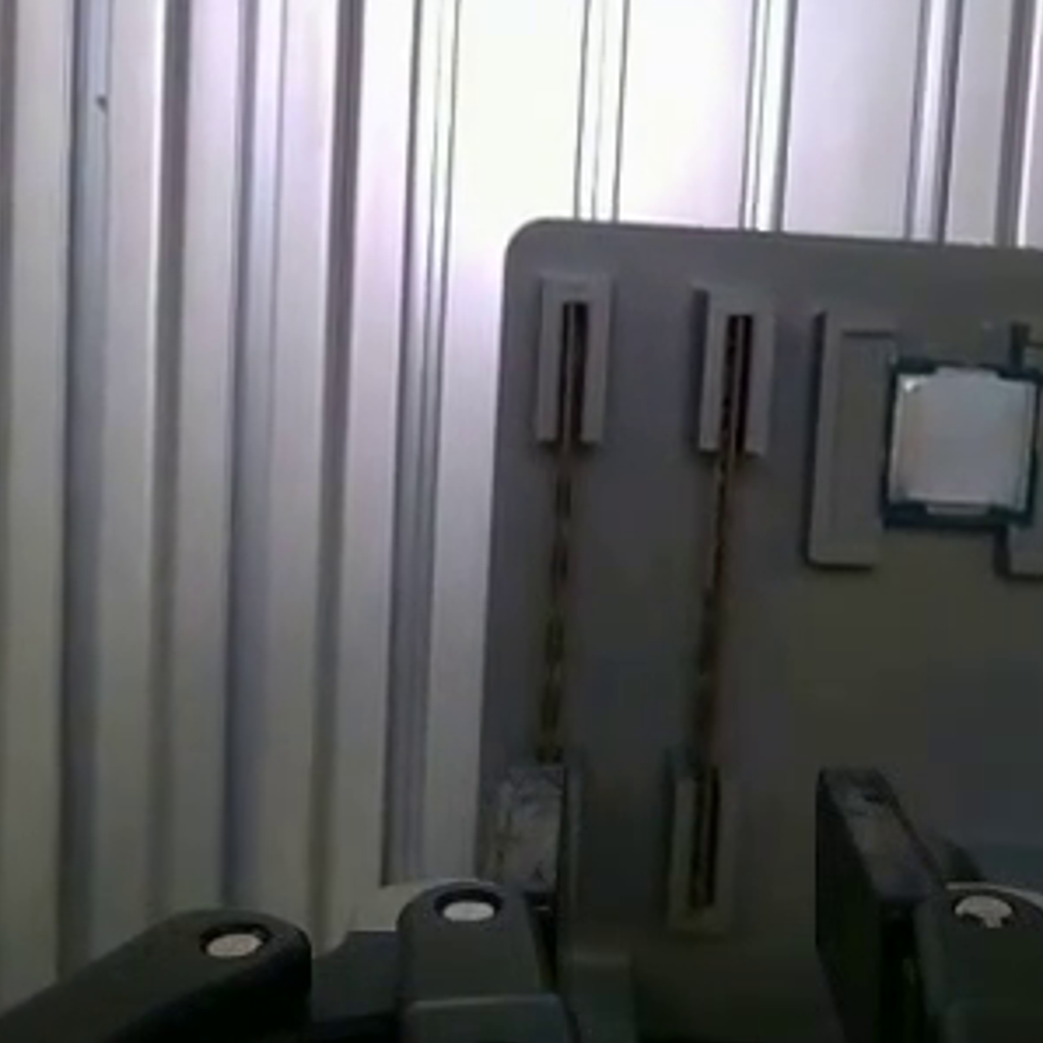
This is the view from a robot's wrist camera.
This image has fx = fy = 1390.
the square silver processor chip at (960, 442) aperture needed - 3.2 cm
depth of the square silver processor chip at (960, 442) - 31.3 cm
